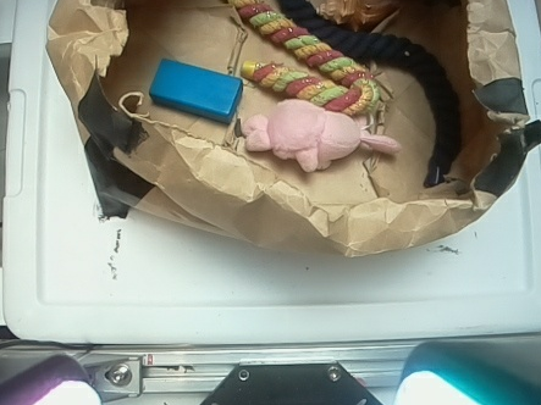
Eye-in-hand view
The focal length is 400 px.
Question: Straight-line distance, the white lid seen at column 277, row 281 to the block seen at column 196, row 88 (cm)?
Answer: 15.7

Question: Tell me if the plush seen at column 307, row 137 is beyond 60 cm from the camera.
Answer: Nope

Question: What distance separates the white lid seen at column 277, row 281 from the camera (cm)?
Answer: 30.2

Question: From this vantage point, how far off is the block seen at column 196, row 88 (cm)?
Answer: 30.4

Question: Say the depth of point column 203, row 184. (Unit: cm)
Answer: 18.4

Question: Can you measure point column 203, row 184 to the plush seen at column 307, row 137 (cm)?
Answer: 12.4

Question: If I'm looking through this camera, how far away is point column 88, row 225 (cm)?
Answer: 30.3

